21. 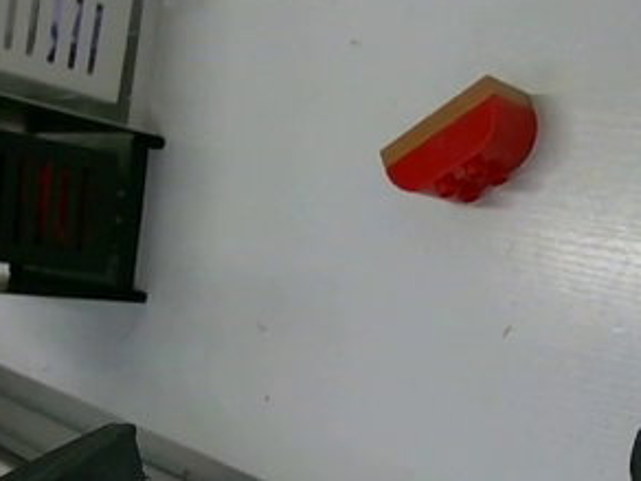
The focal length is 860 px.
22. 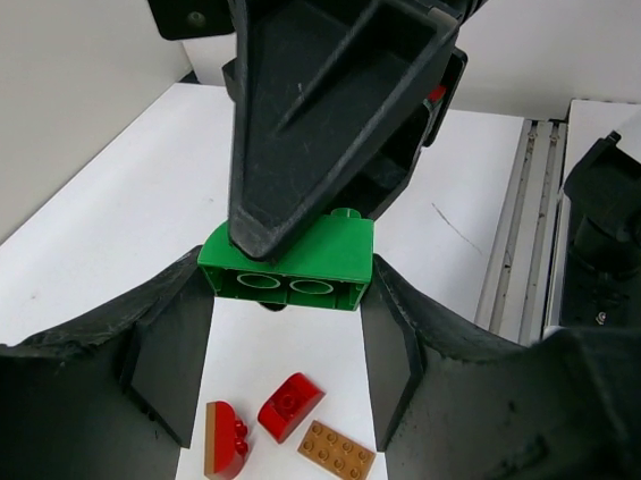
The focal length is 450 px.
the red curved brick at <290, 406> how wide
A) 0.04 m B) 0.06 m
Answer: A) 0.04 m
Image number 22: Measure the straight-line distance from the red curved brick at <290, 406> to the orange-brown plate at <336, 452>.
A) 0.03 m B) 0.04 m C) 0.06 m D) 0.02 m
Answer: C) 0.06 m
